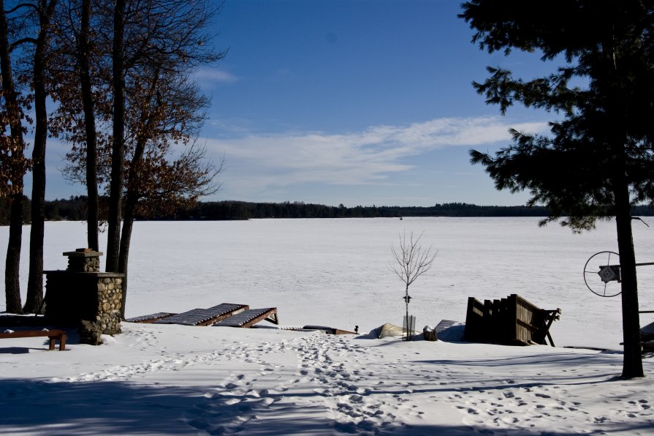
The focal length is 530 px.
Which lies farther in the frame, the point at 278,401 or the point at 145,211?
the point at 145,211

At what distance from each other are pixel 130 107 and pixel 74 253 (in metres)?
6.21

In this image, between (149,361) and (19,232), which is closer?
(149,361)

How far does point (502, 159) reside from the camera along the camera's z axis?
7.75 metres

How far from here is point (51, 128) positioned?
13789mm

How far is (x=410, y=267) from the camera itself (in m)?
30.0

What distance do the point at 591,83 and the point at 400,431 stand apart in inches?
209

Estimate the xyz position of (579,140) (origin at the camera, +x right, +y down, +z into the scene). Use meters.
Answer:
(3.41, -1.04, 7.21)

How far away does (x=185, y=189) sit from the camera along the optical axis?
16016mm

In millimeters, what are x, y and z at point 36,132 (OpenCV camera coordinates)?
(-7175, -2124, 13203)

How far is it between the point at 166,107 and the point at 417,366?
10503 mm

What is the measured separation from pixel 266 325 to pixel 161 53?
7.35m

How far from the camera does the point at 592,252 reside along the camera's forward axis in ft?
119

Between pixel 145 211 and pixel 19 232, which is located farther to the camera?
pixel 145 211

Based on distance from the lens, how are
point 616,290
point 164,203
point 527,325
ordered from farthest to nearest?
point 616,290
point 164,203
point 527,325

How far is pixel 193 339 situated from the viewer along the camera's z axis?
10.6 metres

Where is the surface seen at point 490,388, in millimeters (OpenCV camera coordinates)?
(2058, 2136, 6711)

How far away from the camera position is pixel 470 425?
204 inches

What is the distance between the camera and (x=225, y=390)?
634 cm

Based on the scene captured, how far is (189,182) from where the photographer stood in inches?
628

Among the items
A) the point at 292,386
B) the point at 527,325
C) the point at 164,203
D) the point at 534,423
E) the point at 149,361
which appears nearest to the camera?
the point at 534,423

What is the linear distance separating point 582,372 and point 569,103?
3919 millimetres

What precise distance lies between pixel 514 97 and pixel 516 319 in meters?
5.66
